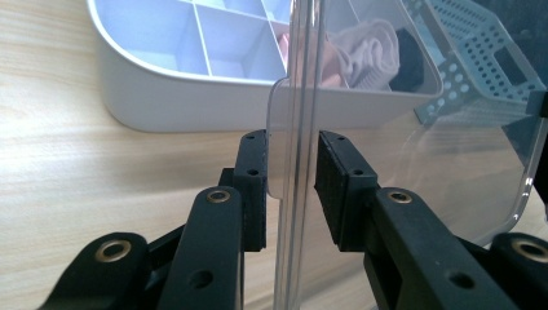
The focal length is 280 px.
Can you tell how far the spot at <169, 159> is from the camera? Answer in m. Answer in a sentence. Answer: The spot at <169, 159> lies at roughly 0.199 m from the camera.
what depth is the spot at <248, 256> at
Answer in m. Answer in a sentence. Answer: From where the picture was taken, the spot at <248, 256> is about 0.200 m away.
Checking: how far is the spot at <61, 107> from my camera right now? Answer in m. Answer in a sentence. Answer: The estimated depth of the spot at <61, 107> from the camera is 0.178 m.
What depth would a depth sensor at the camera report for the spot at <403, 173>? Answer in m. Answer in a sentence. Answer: The distance between the lens and the spot at <403, 173> is 0.188 m.
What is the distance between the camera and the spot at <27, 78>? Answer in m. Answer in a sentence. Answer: The spot at <27, 78> has a depth from the camera of 0.175 m.
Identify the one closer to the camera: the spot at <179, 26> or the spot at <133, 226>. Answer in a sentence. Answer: Comparing the spot at <179, 26> with the spot at <133, 226>, the nearer to the camera is the spot at <133, 226>.
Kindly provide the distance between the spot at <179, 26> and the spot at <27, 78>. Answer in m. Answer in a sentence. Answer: The spot at <179, 26> and the spot at <27, 78> sit about 0.101 m from each other.
